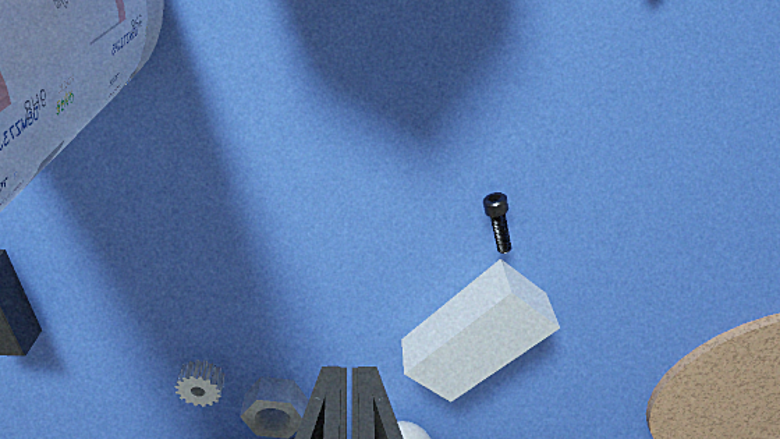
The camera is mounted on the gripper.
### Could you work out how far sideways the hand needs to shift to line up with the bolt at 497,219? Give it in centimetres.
4.9 cm right to line up with the bolt at 497,219.

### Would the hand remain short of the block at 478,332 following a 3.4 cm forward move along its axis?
Yep

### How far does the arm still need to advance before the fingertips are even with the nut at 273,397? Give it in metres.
About 0.069 m, forward only.

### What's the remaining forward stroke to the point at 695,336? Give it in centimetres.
Something like 7.7 cm.

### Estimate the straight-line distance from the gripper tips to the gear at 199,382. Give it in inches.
The gap is 4.9 in.

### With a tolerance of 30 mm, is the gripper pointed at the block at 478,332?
Nope

